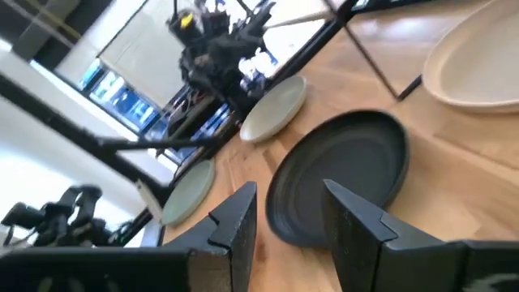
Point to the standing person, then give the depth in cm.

I can't answer that: there isn't a standing person in the photo.

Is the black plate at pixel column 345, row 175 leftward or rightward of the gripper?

Right.

